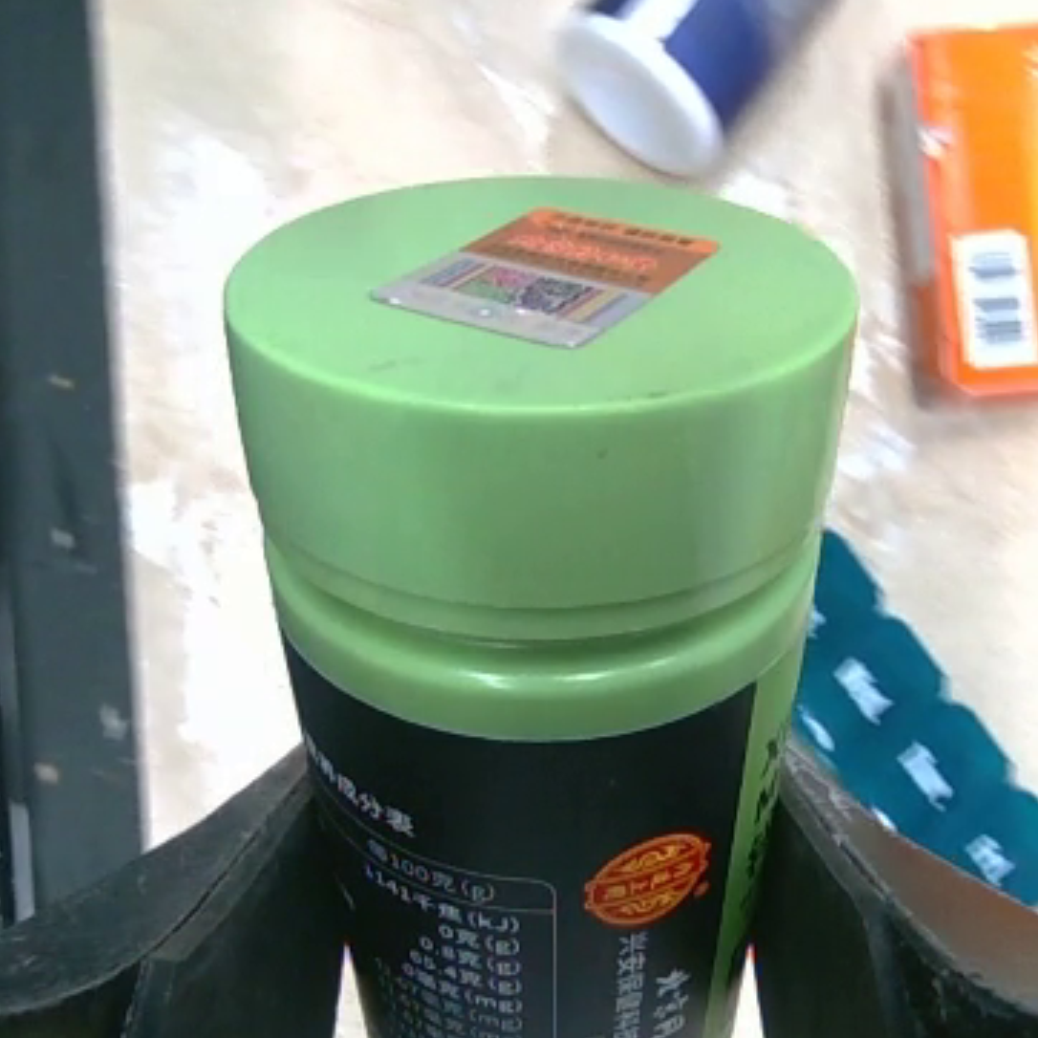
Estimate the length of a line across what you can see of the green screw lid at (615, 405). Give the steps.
Actual size ≈ 4.3 cm
Opposite edges: (239, 405), (838, 405)
Apparent size = 838 − 239 = 599 px
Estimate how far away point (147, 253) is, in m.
0.316
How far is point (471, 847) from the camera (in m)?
0.096
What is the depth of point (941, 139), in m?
0.301
